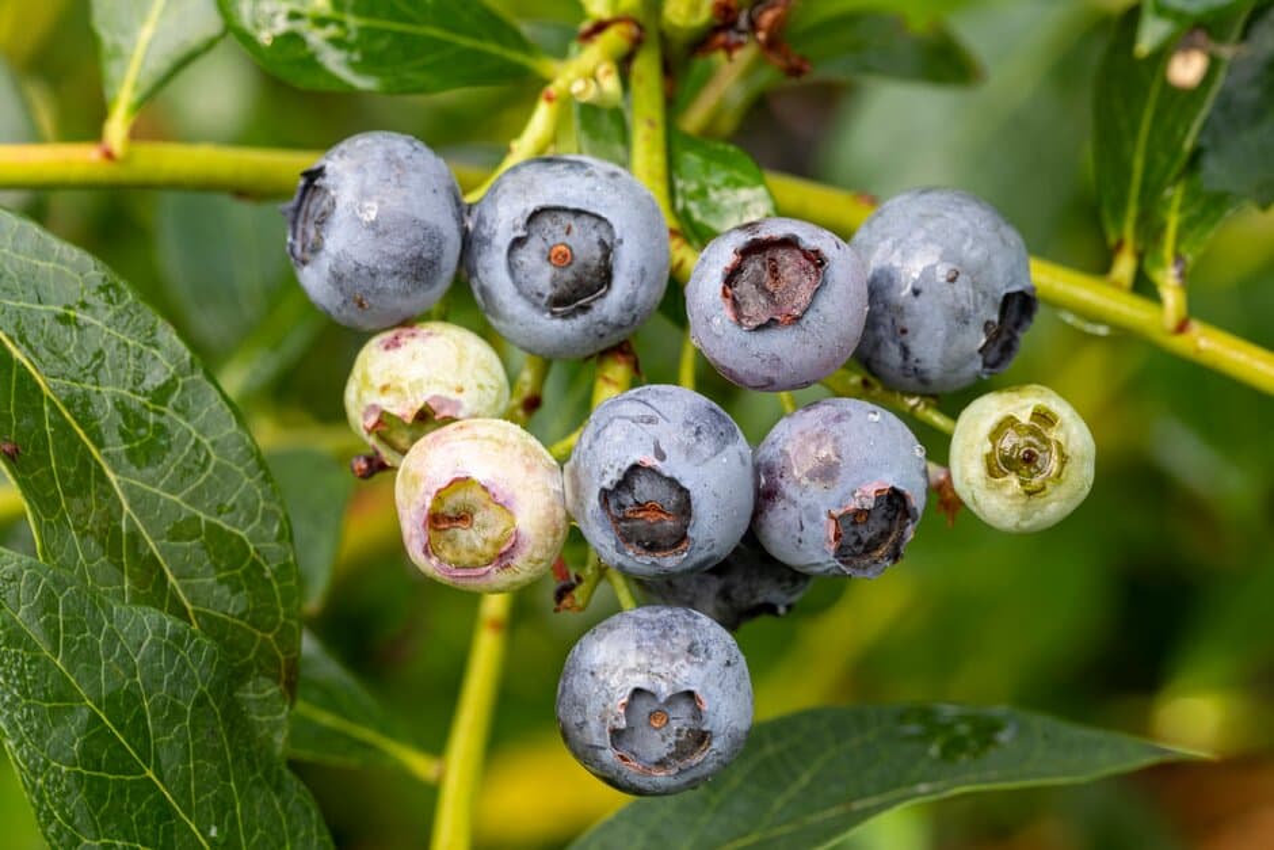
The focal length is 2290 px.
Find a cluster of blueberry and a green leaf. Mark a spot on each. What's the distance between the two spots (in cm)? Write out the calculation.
Cluster of blueberry: pixel (674, 437), depth ~ 15.3 cm
Green leaf: pixel (1147, 126), depth ~ 20.7 cm
Offset in the image plane ~ 5.2 cm
Depth offset = 20.7 - 15.3 = 5.4 cm
Distance = sqrt(offset in the image plane**2 + depth offset**2) = sqrt(5.2**2 + 5.4**2) = 7.5 cm
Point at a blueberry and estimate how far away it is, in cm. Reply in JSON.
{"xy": [942, 292], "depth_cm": 16.6}
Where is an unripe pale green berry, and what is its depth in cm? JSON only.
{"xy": [481, 506], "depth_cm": 15.5}
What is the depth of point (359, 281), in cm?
16.5
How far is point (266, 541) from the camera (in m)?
0.175
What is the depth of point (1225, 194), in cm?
20.4
